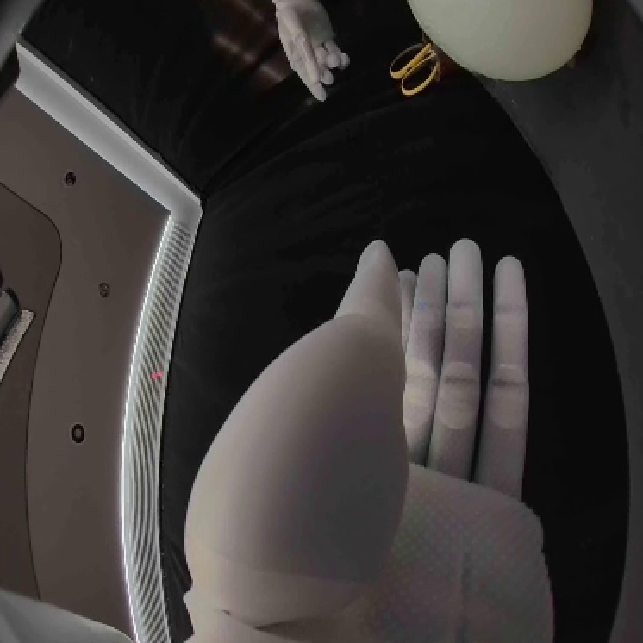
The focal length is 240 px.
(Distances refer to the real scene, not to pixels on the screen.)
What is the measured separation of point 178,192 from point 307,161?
1.04 meters

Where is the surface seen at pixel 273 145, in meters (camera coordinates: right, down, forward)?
(-0.290, -0.818, 1.222)

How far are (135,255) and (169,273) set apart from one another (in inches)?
9.54

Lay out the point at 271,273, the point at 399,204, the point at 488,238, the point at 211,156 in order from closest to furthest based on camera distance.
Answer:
the point at 488,238, the point at 399,204, the point at 271,273, the point at 211,156

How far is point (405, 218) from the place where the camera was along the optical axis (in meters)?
0.67

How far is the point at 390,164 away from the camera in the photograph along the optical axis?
0.75m

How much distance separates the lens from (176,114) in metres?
1.08

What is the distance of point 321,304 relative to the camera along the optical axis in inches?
29.76

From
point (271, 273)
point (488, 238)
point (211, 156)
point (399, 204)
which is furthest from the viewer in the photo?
point (211, 156)

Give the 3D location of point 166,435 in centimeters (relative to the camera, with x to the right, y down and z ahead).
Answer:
(-90.9, 50.7, 113.5)

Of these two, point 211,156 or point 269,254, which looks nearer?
point 269,254

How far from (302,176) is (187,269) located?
94.8 centimetres

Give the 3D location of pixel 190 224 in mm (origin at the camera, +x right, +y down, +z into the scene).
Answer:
(-930, -553, 1486)

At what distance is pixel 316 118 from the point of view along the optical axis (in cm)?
107.5

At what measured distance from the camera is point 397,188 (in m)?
0.71

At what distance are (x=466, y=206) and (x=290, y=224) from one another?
664 mm

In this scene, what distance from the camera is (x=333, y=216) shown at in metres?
0.83

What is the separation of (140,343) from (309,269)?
3.543 feet

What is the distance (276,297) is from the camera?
881 millimetres

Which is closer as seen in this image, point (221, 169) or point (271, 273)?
point (271, 273)

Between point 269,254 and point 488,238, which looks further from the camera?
point 269,254

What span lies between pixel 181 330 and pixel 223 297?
0.42 meters

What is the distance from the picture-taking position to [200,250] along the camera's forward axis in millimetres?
1400
